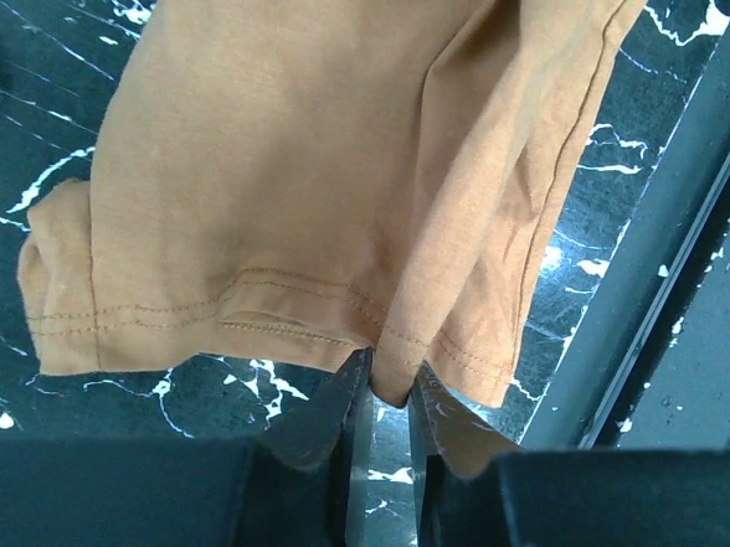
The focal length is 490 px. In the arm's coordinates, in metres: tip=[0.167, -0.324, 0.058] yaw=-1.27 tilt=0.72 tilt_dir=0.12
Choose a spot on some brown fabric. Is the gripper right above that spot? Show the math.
Brown fabric: pixel (329, 179)
Spot straight below the gripper: (392, 364)
Offset right in the image: about -0.019 m
Offset up in the image: about 0.058 m
Image right, in the arm's axes = (cos(yaw), sin(yaw)) = (cos(-1.27), sin(-1.27)) = (0.296, -0.955)
Image up, in the arm's axes = (-sin(yaw), cos(yaw)) = (0.955, 0.296)
Move = offset right * image right + offset up * image up = -0.019 * (0.296, -0.955) + 0.058 * (0.955, 0.296) = (0.050, 0.035) m
New position = tip + move = (0.167, -0.324) + (0.050, 0.035) = (0.217, -0.289) m
Length of the move = sqrt(0.050^2 + 0.035^2) = 0.061 m
Lined up (within 0.02 m)? 0.061 >= 0.02, so no
